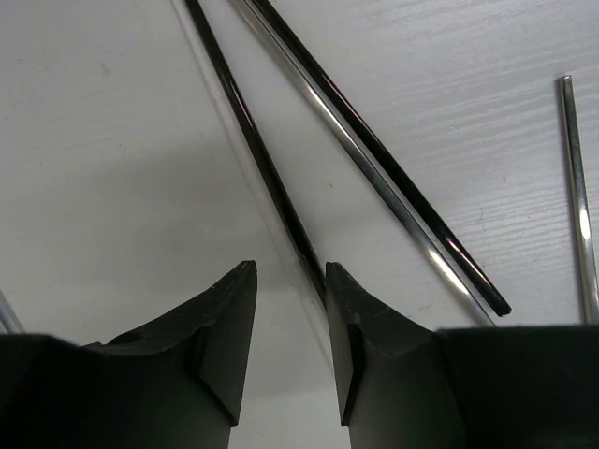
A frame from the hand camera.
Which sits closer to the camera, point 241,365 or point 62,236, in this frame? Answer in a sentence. Between point 241,365 and point 62,236, the lens is nearest to point 241,365.
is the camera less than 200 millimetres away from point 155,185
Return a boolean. True
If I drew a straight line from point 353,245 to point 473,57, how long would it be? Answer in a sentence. The Euclidean distance from point 353,245 to point 473,57 measures 84 millimetres.
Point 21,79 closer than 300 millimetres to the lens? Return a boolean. True
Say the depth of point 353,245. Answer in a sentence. The camera depth at point 353,245 is 160 millimetres.
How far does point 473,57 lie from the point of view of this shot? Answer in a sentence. The camera is separated from point 473,57 by 130 millimetres.
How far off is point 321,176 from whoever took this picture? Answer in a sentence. The distance from the camera to point 321,176 comes out to 151 millimetres.
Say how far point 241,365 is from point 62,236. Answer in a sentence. A straight line from point 241,365 to point 62,236 would be 117 millimetres long.
